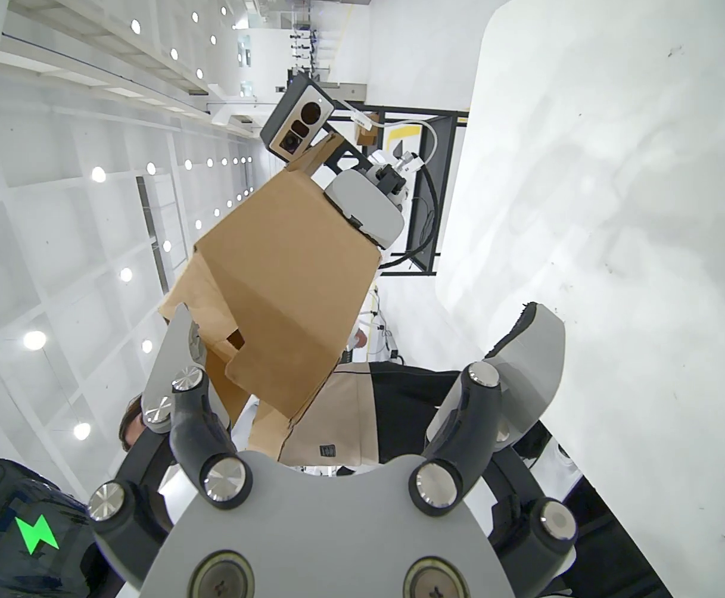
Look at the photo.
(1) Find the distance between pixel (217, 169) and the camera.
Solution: 5635 mm
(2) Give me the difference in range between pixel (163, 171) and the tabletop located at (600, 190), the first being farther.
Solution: 3949 mm
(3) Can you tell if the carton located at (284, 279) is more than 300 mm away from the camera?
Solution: no
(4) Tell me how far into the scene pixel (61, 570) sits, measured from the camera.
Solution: 295 mm
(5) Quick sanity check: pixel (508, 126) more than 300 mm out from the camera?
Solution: yes
